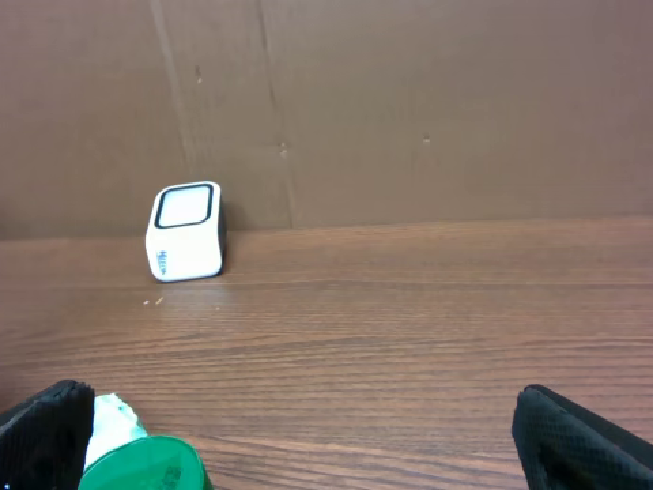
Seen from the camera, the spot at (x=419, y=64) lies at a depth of 53.5 centimeters.
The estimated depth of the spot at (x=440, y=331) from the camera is 40.5 centimeters.
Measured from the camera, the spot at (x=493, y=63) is 52.1 centimeters away.
